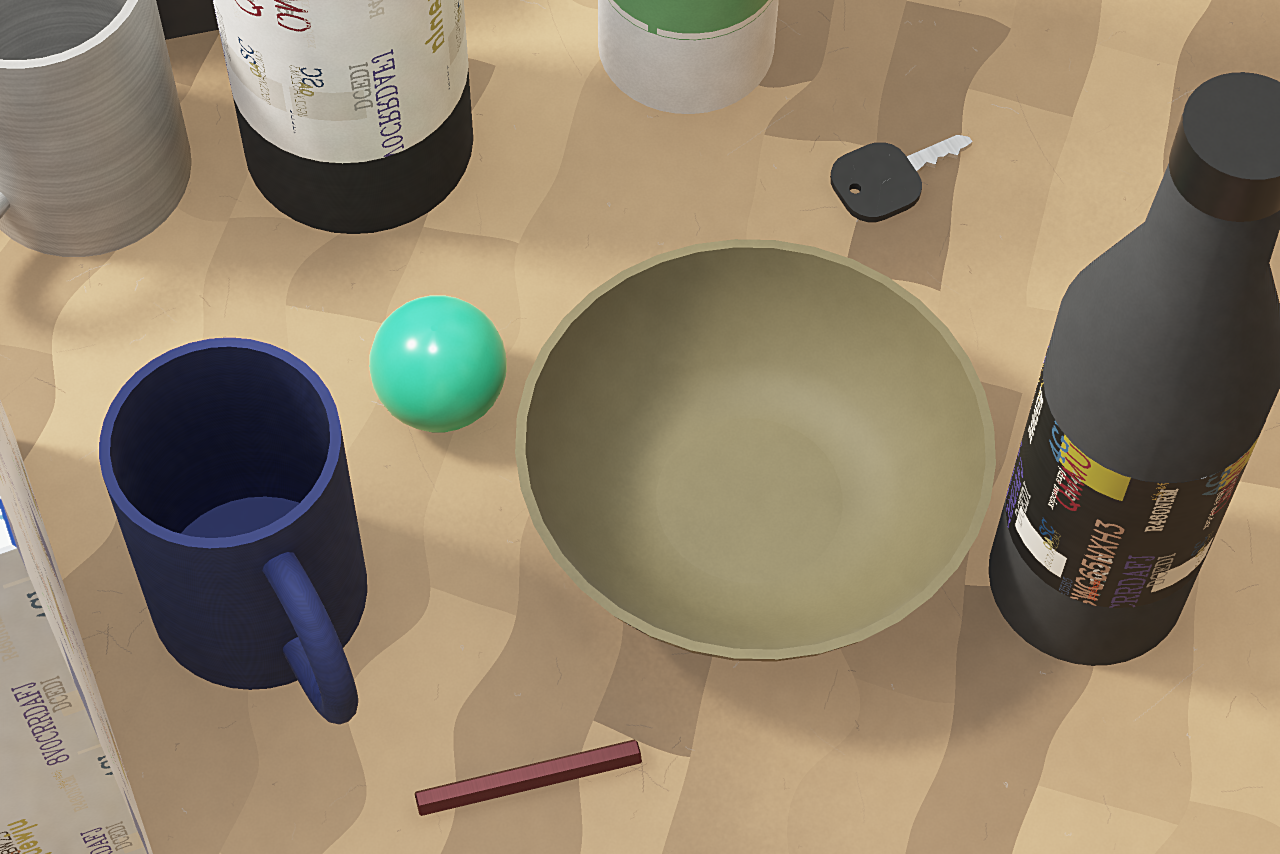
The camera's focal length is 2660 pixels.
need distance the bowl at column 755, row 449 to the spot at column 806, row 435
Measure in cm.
1.7 cm
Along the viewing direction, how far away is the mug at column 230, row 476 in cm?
79.6 cm
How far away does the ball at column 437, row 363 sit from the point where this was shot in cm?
79.3 cm
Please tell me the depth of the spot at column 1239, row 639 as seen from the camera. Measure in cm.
79.5 cm
